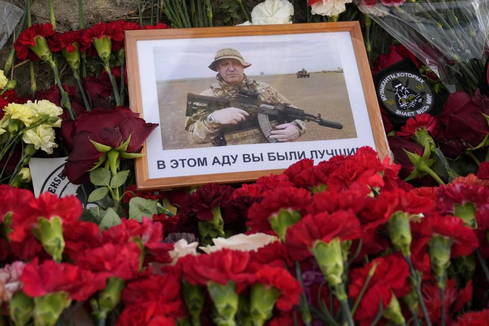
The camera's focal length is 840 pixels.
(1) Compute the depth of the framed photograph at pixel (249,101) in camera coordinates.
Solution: The framed photograph at pixel (249,101) sits 109.0 cm from the camera.
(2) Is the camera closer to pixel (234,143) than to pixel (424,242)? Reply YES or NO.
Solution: NO
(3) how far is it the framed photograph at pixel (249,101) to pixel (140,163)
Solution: The straight-line distance between the framed photograph at pixel (249,101) and pixel (140,163) is 16.7 cm.
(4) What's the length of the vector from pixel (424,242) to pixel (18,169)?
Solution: The 3D distance between pixel (424,242) and pixel (18,169) comes to 53.2 cm.
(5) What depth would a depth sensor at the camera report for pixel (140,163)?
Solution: The range from the camera to pixel (140,163) is 102.7 cm.
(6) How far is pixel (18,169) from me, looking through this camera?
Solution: Seen from the camera, pixel (18,169) lies at a depth of 103.8 cm.
